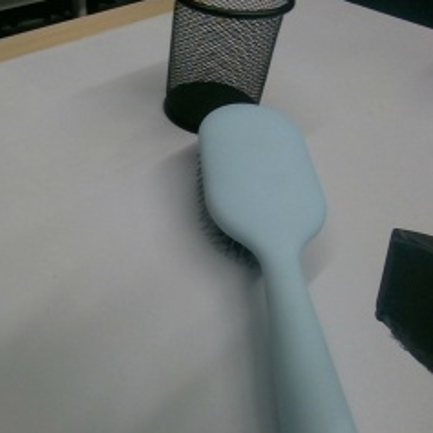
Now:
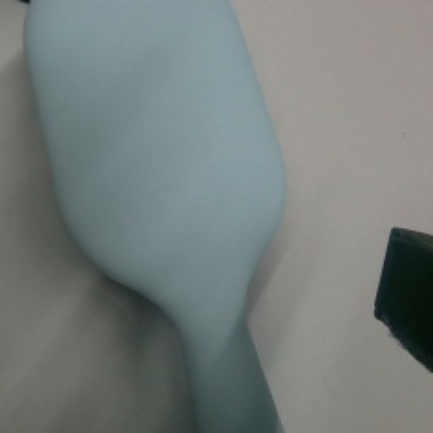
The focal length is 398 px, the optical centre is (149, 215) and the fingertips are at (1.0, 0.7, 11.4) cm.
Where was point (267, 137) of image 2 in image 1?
[316, 187]
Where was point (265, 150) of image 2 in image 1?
[314, 191]
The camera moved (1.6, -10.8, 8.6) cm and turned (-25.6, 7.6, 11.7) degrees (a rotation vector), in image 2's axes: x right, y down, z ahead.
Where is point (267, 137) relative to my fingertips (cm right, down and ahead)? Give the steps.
Same point in image 1: (316, 187)
Lens distortion: small
With the camera's turn undone = (316, 187) rotated by (25.6, -7.6, -11.7) degrees = (248, -38)
Disparity in y = -38 - 137 = -175 px
Pixels from centre = -38 - 215 = -253 px
Depth = (focal length · move down - pixels from centre · move ahead) / disparity = (398 · (-10.8) - (-253) · 8.6) / (-175) = (-4298.4 - (-2175.8)) / (-175) = -2122.6 / (-175) = 12.1 cm
Right of the camera = (x - centre x) · depth / focal length = (267 - 149) · 12.1 / 398 = 3.6 cm
Down from the camera = (y - centre y) · depth / focal length = (137 - 215) · 12.1 / 398 = -2.4 cm
Offset = (right, down, depth) - fingertips = (3.6, -2.4, 12.1) - (1.0, 0.7, 11.4) = (2.6, -3.1, 0.7) cm
Is that point where the fingertips would close? no
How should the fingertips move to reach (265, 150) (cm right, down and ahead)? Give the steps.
Same point in image 1: (314, 191)
Lens distortion: small
With the camera's turn undone = (314, 191) rotated by (25.6, -7.6, -11.7) degrees = (247, -33)
Disparity in y = -33 - 150 = -183 px
Pixels from centre = -33 - 215 = -248 px
Depth = (focal length · move down - pixels from centre · move ahead) / disparity = (398 · (-10.8) - (-248) · 8.6) / (-183) = (-4298.4 - (-2132.8)) / (-183) = -2165.6 / (-183) = 11.8 cm
Right of the camera = (x - centre x) · depth / focal length = (265 - 149) · 11.8 / 398 = 3.4 cm
Down from the camera = (y - centre y) · depth / focal length = (150 - 215) · 11.8 / 398 = -1.9 cm
Offset = (right, down, depth) - fingertips = (3.4, -1.9, 11.8) - (1.0, 0.7, 11.4) = (2.4, -2.6, 0.4) cm
Is that point where the fingertips would close? no
